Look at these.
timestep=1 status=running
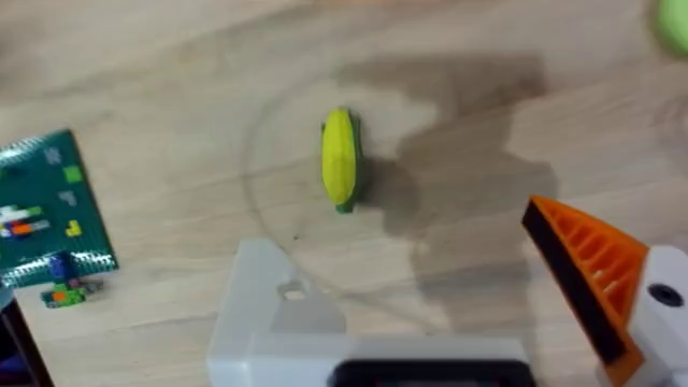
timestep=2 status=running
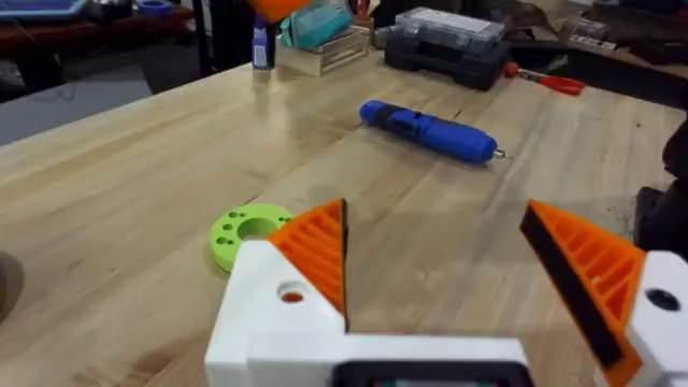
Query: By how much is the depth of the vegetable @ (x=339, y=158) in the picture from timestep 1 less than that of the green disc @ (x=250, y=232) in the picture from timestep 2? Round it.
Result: 7 cm
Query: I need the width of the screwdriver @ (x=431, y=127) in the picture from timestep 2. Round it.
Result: 5 cm
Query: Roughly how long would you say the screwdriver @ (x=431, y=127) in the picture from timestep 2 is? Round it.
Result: 22 cm
